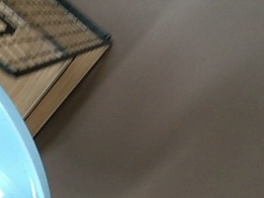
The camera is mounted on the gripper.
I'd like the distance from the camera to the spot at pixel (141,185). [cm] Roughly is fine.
It's 47 cm away.
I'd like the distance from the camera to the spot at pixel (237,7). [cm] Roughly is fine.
It's 41 cm away.
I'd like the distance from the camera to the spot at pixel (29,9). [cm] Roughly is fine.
It's 32 cm away.
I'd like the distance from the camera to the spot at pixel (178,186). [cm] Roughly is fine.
It's 46 cm away.
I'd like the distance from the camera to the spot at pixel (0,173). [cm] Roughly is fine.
It's 17 cm away.
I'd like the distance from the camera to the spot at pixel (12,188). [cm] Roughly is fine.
It's 17 cm away.
